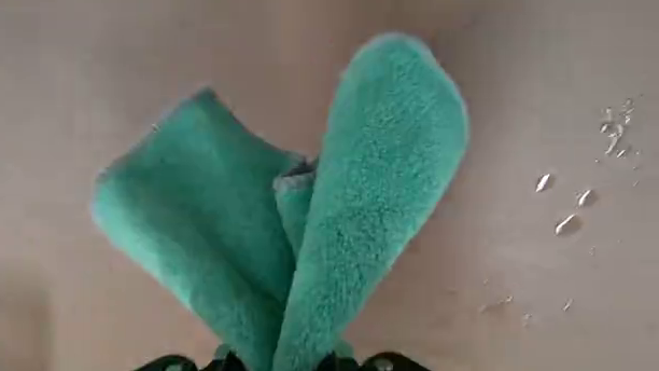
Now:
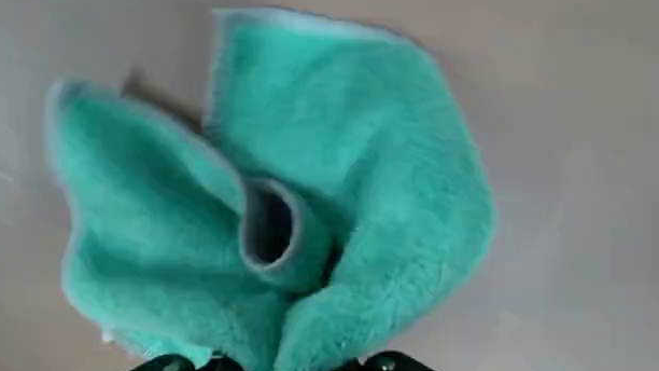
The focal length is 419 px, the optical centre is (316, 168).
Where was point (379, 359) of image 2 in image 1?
on the gripper
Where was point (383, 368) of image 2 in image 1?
on the gripper
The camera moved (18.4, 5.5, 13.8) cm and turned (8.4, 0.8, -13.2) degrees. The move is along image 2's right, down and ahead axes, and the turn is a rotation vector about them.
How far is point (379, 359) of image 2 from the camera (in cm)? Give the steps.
Match in image 1: it moves with the camera, so can't triangulate
Depth by eye ≈ 11.8 cm
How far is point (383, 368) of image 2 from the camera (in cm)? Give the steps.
Match in image 1: it moves with the camera, so can't triangulate
Depth by eye ≈ 11.5 cm
